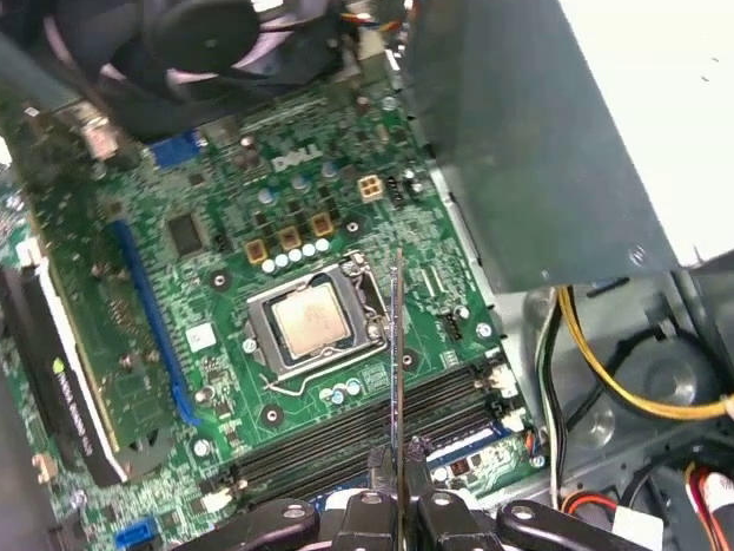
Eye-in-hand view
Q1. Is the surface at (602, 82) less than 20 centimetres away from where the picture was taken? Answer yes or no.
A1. Yes.

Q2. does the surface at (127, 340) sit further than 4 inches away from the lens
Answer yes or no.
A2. Yes.

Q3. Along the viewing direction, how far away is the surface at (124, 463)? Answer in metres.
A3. Along the camera's viewing axis, the surface at (124, 463) is 0.171 metres out.

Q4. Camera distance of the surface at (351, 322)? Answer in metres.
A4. The estimated depth of the surface at (351, 322) from the camera is 0.238 metres.

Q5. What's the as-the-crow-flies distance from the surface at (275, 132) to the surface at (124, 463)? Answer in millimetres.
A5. From the surface at (275, 132) to the surface at (124, 463) it is 172 millimetres.

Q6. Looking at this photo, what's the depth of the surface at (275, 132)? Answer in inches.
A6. The surface at (275, 132) is at a depth of 9.9 inches.

